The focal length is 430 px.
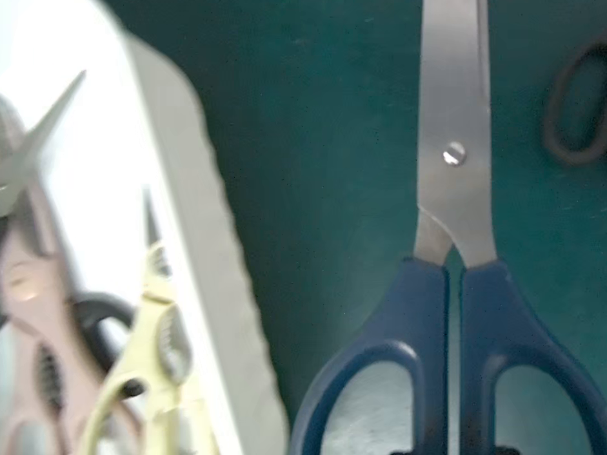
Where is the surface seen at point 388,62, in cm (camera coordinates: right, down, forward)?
(4.3, -7.7, 21.6)

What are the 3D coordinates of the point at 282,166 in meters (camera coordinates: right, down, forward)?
(-0.008, -0.028, 0.231)

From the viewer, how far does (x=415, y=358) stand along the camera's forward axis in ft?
0.276

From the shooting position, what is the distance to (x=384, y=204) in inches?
8.50

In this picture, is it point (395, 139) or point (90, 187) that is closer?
point (395, 139)

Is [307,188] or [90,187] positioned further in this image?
[90,187]

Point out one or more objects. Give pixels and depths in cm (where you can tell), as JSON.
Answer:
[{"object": "cream shears", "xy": [148, 341], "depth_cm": 23.0}, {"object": "blue scissors", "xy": [455, 154], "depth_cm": 8.9}, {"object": "storage box", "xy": [188, 140]}, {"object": "pink shears", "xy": [30, 288], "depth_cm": 25.8}]

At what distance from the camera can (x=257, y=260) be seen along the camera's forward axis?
0.235m

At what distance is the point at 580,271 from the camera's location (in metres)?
0.189

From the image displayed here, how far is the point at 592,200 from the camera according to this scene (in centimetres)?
18.7

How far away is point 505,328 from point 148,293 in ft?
0.616

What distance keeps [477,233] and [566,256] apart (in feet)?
0.458

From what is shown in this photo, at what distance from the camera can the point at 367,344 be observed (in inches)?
3.49

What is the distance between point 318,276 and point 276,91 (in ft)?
0.292

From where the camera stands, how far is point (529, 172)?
196mm

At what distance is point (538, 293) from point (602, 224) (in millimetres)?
46

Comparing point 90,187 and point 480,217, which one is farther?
point 90,187

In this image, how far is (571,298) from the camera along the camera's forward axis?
19.1cm
